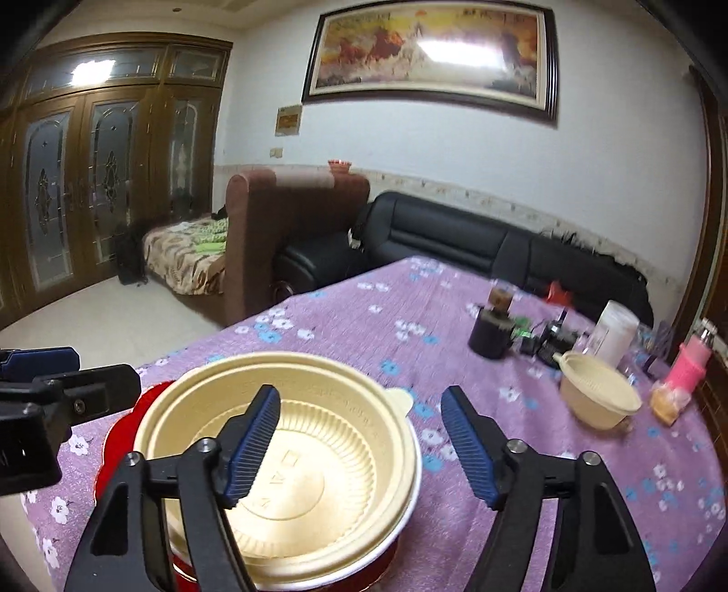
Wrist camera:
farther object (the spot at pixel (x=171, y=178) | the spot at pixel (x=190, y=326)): spot at pixel (x=171, y=178)
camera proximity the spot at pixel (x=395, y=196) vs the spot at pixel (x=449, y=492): spot at pixel (x=449, y=492)
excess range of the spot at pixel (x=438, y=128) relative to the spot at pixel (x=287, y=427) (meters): 1.25
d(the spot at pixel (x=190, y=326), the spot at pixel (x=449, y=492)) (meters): 1.77
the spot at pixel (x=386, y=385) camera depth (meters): 0.29
